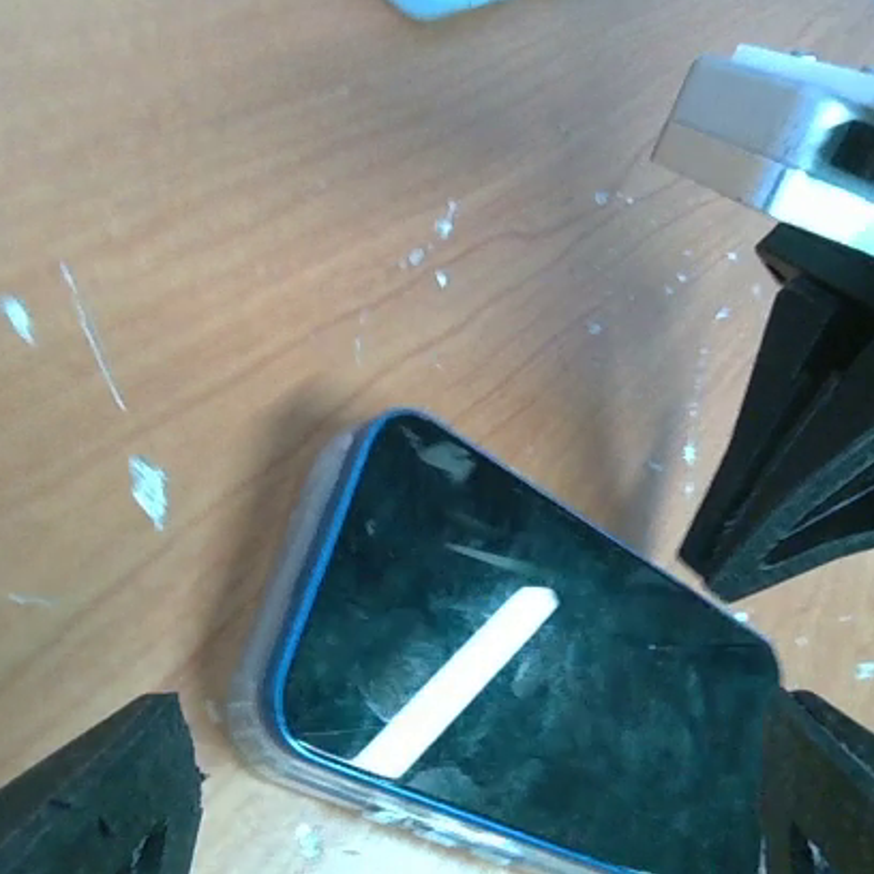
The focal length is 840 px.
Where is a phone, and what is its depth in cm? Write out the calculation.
Pixel: (468, 667)
Edges: (472, 851), (593, 525)
Apparent size = √((593 - 472)² + (851 - 525)²) = 348 px
Real size ≈ 7.5 cm
Depth = focal length × real size / apparent size = 840 × 7.5 / 348 = 18.1 cm
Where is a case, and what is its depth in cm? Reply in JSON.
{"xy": [330, 485], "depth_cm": 16.6}
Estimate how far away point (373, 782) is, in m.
0.149
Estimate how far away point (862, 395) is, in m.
0.184
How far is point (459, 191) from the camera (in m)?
0.240
